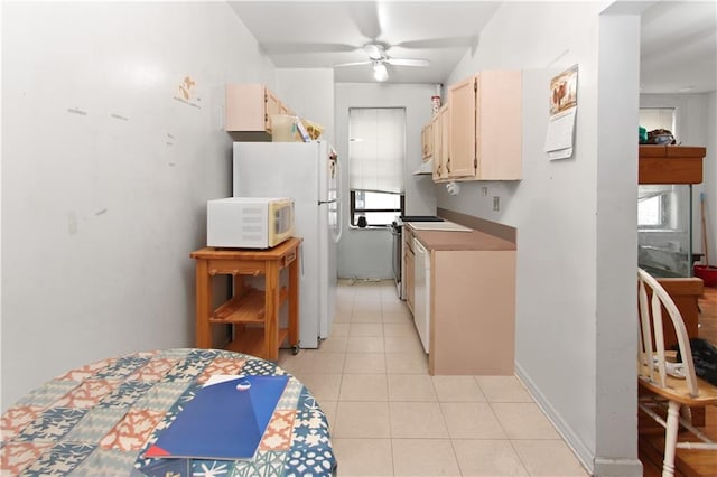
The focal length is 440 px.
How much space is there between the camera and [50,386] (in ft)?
3.69

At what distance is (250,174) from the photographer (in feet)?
11.2

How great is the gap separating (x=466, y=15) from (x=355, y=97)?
2690mm

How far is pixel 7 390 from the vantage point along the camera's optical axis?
4.69 feet

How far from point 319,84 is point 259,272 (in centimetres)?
337

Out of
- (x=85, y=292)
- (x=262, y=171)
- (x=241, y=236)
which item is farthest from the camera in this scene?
(x=262, y=171)

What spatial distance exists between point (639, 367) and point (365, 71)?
449 centimetres

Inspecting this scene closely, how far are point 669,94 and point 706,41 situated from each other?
225 centimetres

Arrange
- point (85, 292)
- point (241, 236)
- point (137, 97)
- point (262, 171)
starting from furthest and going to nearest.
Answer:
point (262, 171) → point (241, 236) → point (137, 97) → point (85, 292)

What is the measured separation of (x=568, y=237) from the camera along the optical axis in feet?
7.33

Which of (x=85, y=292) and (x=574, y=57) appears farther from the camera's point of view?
(x=574, y=57)

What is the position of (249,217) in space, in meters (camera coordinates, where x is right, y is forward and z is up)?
(-0.66, 2.66, 0.13)

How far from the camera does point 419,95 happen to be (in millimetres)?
6164

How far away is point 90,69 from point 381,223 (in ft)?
16.0

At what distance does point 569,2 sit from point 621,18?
1.35 feet

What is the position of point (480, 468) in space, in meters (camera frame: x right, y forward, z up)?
(0.55, 2.00, -1.04)

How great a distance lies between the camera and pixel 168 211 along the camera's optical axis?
2.53m

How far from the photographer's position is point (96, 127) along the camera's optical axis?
72.3 inches

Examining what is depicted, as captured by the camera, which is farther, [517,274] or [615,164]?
[517,274]

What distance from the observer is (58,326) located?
1638mm

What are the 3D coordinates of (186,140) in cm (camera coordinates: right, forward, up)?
(-108, 275, 61)

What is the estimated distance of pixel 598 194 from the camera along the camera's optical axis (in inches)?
75.6

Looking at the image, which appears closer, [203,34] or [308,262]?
[203,34]
